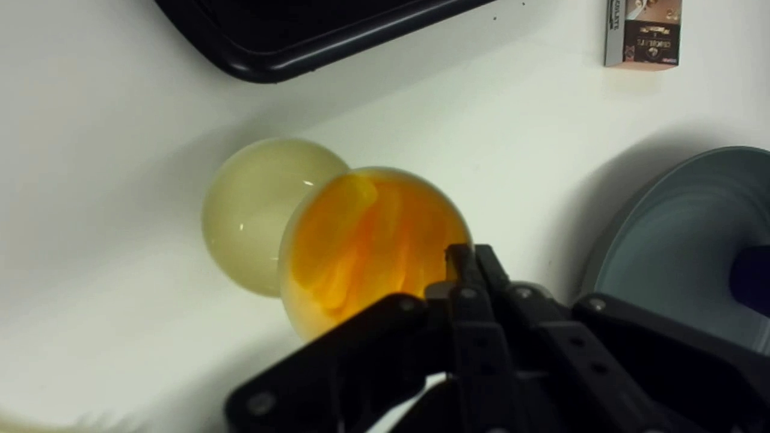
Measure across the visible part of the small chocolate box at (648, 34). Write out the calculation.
Actual span ≈ 5.3 cm
Edge pixels: (605, 32), (680, 36)
Apparent span = sqrt((680 - 605)^2 + (36 - 32)^2) = 75 px
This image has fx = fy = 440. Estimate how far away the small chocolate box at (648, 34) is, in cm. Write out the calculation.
Depth = focal length * actual span / apparent span = 440 * 5.3 / 75 = 31.1 cm
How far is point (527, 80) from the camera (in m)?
0.300
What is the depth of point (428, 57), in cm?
27.6
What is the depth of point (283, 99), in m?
0.253
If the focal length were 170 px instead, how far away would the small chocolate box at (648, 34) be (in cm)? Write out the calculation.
Depth = focal length * actual span / apparent span = 170 * 5.3 / 75 = 12.0 cm
